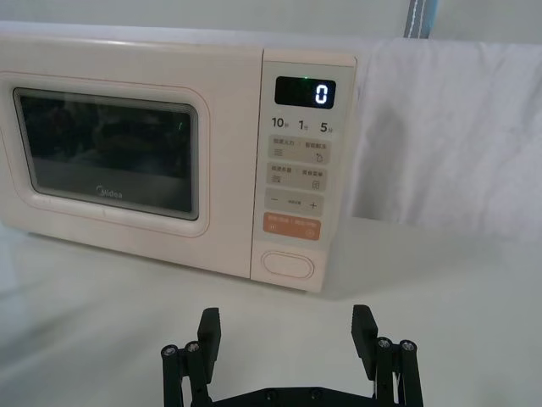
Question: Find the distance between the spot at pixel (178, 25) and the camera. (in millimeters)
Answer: 840 mm

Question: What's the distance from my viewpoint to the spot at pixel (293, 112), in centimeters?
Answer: 30.5 cm

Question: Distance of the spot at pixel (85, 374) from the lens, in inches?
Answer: 10.7 in

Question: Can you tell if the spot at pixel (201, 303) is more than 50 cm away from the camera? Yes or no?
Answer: no

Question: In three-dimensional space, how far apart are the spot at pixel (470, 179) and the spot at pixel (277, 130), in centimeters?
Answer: 47.6 cm

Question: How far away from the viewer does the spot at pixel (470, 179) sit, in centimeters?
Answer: 61.8 cm

